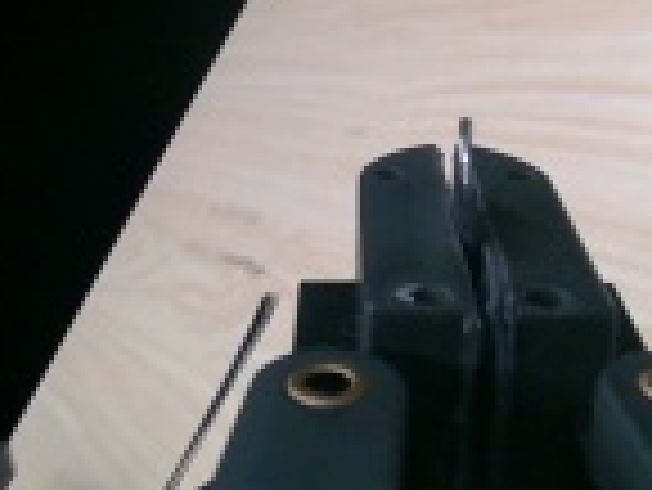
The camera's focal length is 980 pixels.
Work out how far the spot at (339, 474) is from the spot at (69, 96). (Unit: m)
1.208
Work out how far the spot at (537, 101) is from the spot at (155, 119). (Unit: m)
0.947
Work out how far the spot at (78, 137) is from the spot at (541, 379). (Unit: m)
1.202
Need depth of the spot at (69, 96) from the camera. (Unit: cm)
121.2
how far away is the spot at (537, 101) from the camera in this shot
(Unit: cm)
37.7
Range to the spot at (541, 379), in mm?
79
